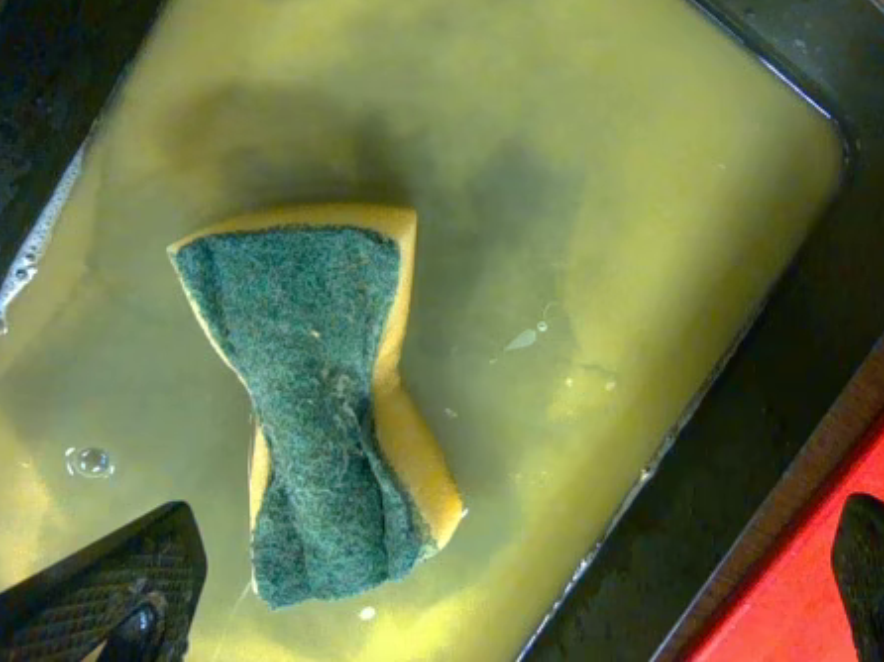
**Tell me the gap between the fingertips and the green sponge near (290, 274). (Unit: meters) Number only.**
0.078

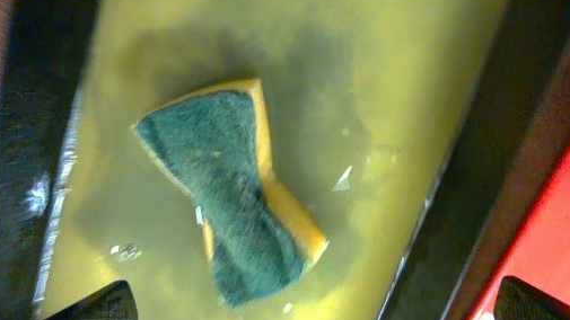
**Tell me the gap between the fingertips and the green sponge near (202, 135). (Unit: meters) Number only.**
0.081

